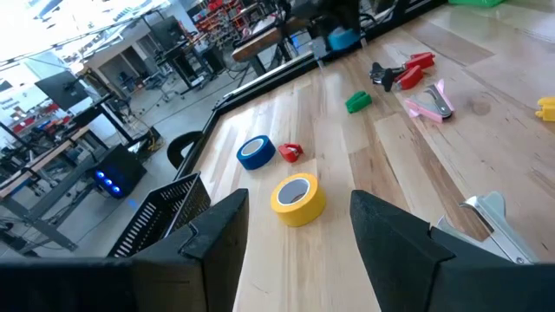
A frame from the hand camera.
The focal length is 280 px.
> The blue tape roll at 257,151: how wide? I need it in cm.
5.9cm.
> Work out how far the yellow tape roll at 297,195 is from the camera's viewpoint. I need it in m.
0.321m.
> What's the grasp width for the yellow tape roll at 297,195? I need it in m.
0.054m.
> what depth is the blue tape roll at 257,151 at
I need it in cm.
44.7cm.
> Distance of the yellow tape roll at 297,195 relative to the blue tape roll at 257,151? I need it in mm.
149mm.
